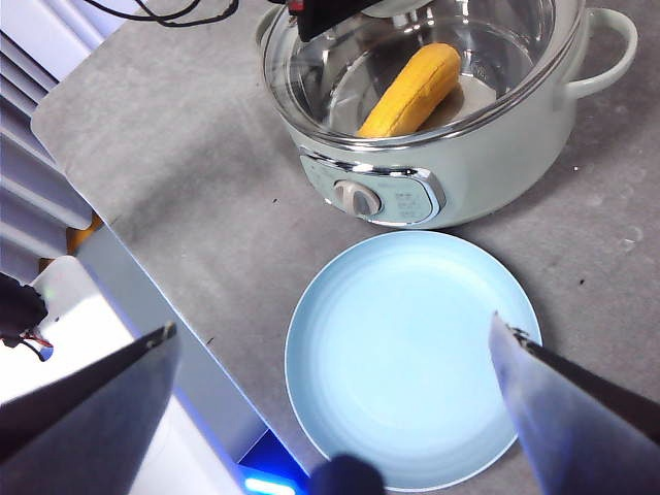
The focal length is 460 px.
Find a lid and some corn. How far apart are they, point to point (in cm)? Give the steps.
Lid: pixel (326, 81), depth ≈ 43.8 cm
Corn: pixel (429, 74), depth ≈ 38.5 cm
Offset in the image plane ≈ 8.7 cm
Depth offset = 43.8 - 38.5 = 5.3 cm
Total distance = √(offset in the image plane² + depth offset²) = √(8.7² + 5.3²) = 10.2 cm
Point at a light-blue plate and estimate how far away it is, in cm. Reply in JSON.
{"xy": [393, 382], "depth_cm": 36.9}
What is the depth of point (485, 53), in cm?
43.7
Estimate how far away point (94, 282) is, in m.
0.543
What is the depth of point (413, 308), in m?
0.389
